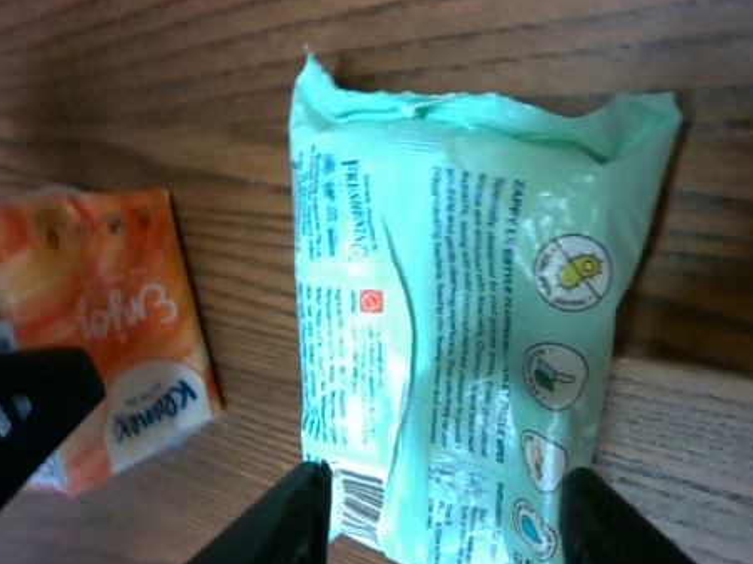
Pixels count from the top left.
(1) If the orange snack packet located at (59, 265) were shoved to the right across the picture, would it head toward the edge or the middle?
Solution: The middle
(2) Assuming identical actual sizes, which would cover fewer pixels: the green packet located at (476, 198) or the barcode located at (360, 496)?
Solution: The barcode
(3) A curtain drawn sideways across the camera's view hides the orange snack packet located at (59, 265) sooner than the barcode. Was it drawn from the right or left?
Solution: Left
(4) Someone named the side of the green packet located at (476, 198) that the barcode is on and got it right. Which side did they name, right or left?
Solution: Left
